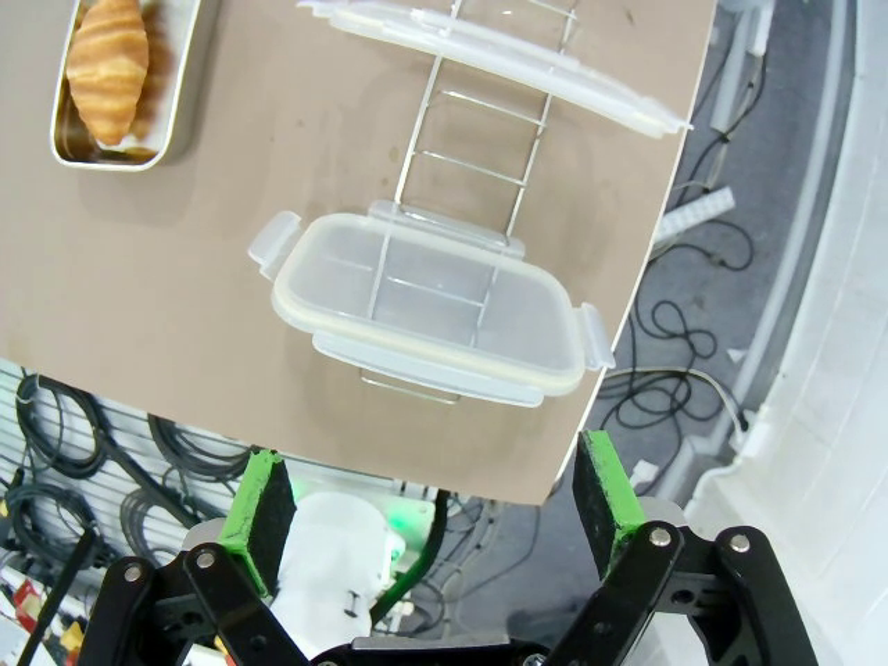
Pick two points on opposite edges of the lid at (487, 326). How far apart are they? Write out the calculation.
Actual span ≈ 20.0 cm
Edges: (287, 260), (603, 365)
Span in pixels = sqrt((603 - 287)^2 + (365 - 260)^2) = 333 px
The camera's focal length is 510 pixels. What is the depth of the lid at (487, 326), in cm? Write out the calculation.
Distance = focal length * actual span / span in pixels = 510 * 20.0 / 333 = 30.6 cm
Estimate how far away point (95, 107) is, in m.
0.299
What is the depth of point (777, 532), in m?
1.159
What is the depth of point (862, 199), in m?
1.033
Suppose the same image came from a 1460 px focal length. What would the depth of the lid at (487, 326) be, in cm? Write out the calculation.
Distance = focal length * actual span / span in pixels = 1460 * 20.0 / 333 = 87.7 cm
